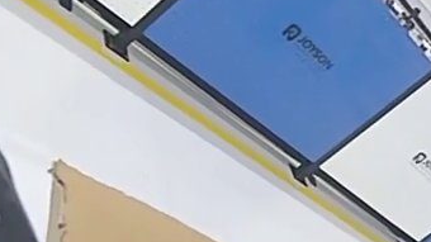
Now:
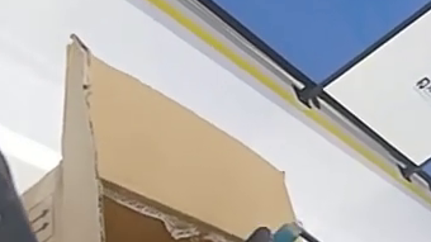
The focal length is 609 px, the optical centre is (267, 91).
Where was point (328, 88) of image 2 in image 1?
[325, 165]
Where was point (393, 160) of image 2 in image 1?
[393, 237]
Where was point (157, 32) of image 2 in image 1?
[152, 114]
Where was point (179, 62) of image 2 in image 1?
[174, 144]
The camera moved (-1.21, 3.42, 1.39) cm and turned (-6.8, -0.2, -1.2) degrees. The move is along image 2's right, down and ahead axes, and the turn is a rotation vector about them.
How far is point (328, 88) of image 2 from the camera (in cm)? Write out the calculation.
Match in image 1: (325, 165)
Lens distortion: small
With the camera's turn undone = (325, 165) rotated by (6.8, 0.2, 1.2) degrees = (326, 94)
Parallax in y = 94 − 88 = 6 px, too small to triangulate
Depth ≈ 375.3 cm
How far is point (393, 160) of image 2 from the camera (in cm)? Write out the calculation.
Match in image 1: (393, 237)
Lens distortion: small
With the camera's turn undone = (393, 237) rotated by (6.8, 0.2, 1.2) degrees = (390, 165)
Parallax in y = 165 − 160 = 5 px, too small to triangulate
Depth ≈ 463.8 cm
